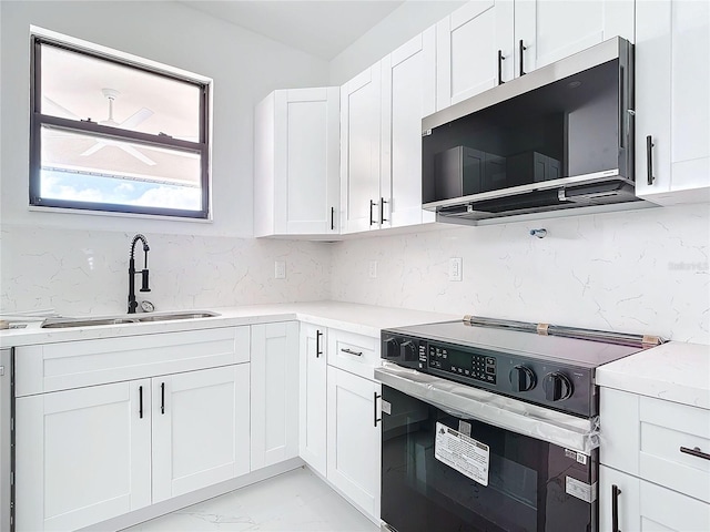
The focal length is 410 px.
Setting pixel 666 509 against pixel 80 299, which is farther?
pixel 80 299

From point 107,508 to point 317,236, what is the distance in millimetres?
1731

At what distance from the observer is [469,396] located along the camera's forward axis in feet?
4.20

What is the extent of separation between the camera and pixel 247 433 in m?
2.10

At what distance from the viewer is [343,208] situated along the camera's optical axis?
245 cm

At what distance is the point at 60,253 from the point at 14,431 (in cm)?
93

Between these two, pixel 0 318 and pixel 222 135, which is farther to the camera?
pixel 222 135

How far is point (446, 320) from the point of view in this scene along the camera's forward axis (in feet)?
6.48

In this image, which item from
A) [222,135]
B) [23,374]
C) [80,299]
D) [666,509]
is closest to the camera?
[666,509]

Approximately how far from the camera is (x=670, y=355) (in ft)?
3.89

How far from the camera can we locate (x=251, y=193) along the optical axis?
109 inches

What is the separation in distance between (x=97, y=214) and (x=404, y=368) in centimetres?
185

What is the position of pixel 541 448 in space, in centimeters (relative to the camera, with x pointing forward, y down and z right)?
(109, 49, 50)

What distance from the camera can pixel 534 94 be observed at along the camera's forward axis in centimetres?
137

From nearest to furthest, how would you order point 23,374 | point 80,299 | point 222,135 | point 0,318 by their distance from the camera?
point 23,374 → point 0,318 → point 80,299 → point 222,135

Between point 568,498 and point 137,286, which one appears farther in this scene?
point 137,286

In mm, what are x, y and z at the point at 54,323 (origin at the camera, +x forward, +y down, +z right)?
(1967, 277, -1456)

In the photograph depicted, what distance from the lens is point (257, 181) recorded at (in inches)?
107

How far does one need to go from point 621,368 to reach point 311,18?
2.66 metres

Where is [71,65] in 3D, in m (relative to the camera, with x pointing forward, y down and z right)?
(2.26, -1.11, -1.58)

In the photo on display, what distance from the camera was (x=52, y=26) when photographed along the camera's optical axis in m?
2.11

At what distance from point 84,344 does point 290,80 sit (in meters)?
2.25

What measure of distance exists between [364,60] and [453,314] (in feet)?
6.25
